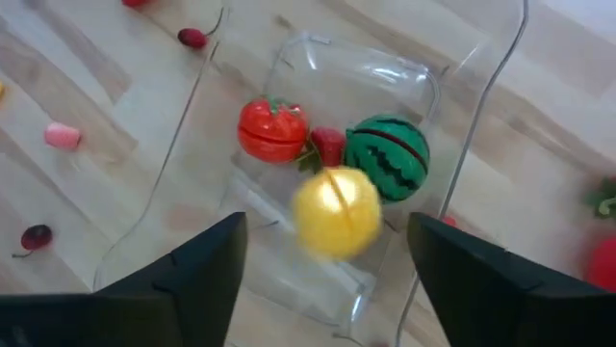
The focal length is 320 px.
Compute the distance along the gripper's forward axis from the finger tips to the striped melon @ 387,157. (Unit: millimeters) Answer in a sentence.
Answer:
To be level with the striped melon @ 387,157, the gripper must still advance 94 millimetres.
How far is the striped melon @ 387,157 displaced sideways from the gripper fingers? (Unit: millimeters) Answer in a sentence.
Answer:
To line the gripper up with the striped melon @ 387,157, it needs to move 40 millimetres to the right.
